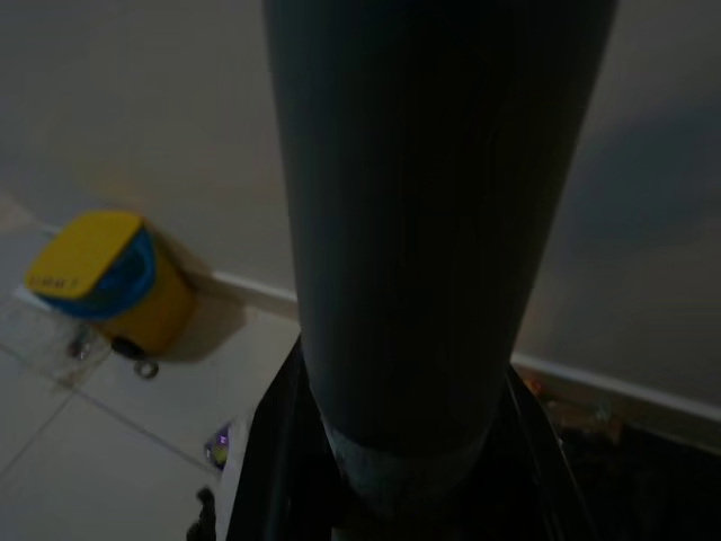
Between the thin dark broom pole located at (429, 227) and the point at (625, 389), the one lying at greater depth is the point at (625, 389).
Of the point at (553, 463) and the point at (82, 470), the more distant from the viewpoint is the point at (82, 470).
From the point at (126, 464) to the thin dark broom pole located at (429, 227) it is 99.3 cm.
In camera coordinates, the point at (74, 409) has a depth of 96.8 cm.
In the real scene, the point at (553, 463) and the point at (217, 461) are separated by 80.4 cm, point to point.
The point at (217, 461) is more remote from the camera than the point at (352, 460) by 69.9 cm.
In this image, the depth of the point at (126, 464) is roughly 85.0 cm.
